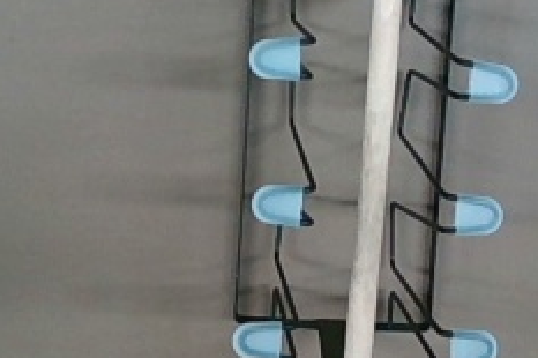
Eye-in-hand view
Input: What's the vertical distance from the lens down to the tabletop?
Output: around 0.583 m
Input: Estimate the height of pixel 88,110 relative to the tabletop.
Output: around 0.000 m
